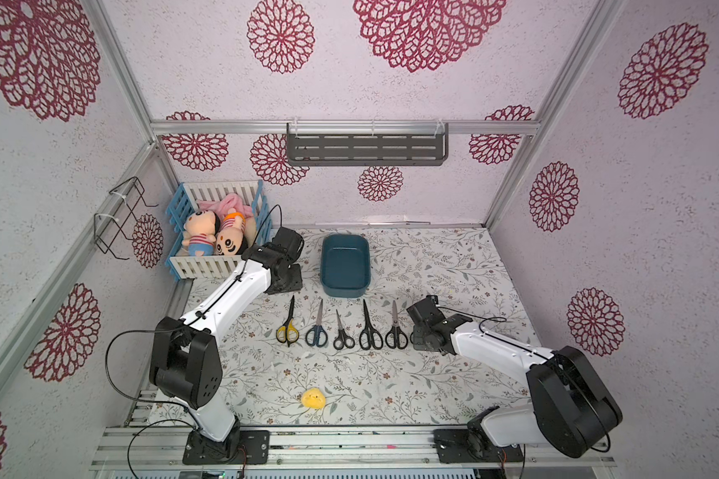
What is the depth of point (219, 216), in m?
1.112
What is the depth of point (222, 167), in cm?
108.3
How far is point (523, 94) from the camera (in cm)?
91.8
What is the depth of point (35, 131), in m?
0.597
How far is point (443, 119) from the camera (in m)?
0.950
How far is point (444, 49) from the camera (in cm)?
82.2
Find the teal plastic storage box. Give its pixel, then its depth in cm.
(345, 262), 111.2 cm
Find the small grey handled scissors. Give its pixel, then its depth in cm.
(349, 342), 93.2 cm
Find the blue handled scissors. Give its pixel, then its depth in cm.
(317, 335), 94.9 cm
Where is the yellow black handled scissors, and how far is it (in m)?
(287, 333), 0.950 m
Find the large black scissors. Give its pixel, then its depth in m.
(370, 338), 0.935 m
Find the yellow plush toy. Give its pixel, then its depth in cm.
(312, 397), 80.9 cm
